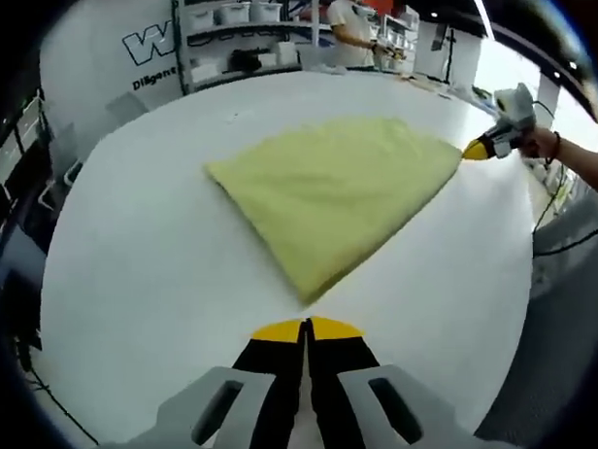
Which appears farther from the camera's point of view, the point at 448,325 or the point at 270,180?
the point at 270,180

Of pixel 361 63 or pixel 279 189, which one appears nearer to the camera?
pixel 279 189

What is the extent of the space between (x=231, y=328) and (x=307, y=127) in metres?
0.315

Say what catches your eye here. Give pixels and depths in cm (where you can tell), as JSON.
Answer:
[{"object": "round white table", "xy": [135, 285], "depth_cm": 13.8}, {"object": "garment", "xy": [334, 192], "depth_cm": 21.0}, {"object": "person", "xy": [353, 22]}]

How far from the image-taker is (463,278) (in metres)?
0.139

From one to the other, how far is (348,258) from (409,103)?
665mm

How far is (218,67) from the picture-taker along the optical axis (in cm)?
166.0

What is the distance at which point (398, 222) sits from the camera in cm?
18.4

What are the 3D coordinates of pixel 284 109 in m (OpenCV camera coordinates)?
(-0.033, -0.256, 0.409)

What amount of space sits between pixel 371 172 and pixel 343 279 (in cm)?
14.7

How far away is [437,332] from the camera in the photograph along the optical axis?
112 millimetres

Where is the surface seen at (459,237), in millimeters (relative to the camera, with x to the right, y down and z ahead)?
(170, 14, 170)

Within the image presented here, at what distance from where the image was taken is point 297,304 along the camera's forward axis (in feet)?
0.444

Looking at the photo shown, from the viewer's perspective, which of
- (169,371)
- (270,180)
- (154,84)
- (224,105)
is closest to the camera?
(169,371)

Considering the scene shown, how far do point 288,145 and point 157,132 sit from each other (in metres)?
0.381

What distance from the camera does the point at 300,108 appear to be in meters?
0.412

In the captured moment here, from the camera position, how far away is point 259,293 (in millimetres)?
141

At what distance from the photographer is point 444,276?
0.143 metres
